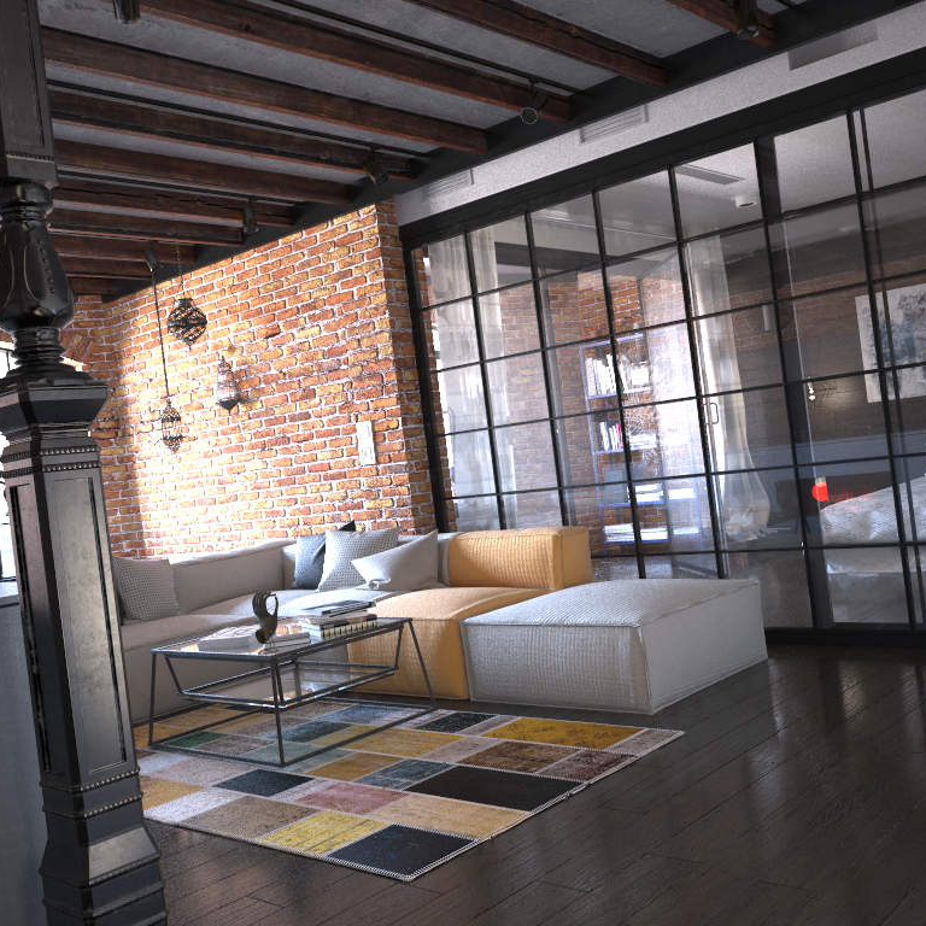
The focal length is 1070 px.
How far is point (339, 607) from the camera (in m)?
4.31
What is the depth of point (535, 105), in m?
4.83
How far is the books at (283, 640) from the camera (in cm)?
409.8
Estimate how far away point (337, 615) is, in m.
4.33
